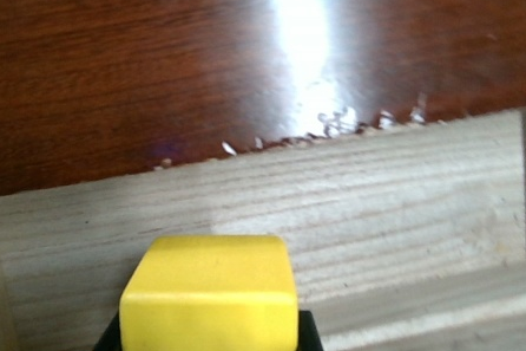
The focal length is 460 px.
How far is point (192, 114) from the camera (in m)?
0.15
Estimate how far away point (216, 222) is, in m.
0.24
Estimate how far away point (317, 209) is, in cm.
24.7
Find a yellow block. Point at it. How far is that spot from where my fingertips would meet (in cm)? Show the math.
Where the fingertips would meet: at (218, 334), depth ~ 16.4 cm
Yellow block: at (210, 301), depth ~ 12.7 cm
Forward = object depth - fingertip depth = 12.7 - 16.4 = -3.7 cm
Right of the fingertips ~ 0.0 cm
Down from the fingertips ~ -2.3 cm
Straight-line distance = sqrt(forward**2 + right**2 + down**2) = sqrt((-3.7)**2 + 0.0**2 + (-2.3)**2) = 4.4 cm
